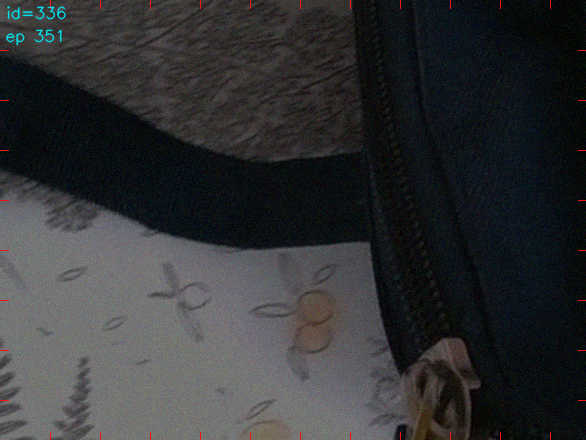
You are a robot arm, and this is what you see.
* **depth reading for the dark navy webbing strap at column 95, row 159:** 17.9 cm.
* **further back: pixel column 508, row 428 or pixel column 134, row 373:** Pixel column 134, row 373.
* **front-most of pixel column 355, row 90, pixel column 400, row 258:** Pixel column 400, row 258.
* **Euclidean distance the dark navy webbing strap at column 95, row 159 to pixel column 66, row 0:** 4.1 cm.
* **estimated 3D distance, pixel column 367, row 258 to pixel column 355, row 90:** 4.6 cm.
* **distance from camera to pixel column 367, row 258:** 19.1 cm.
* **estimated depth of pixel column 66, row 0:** 18.3 cm.
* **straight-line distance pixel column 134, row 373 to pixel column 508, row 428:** 11.5 cm.
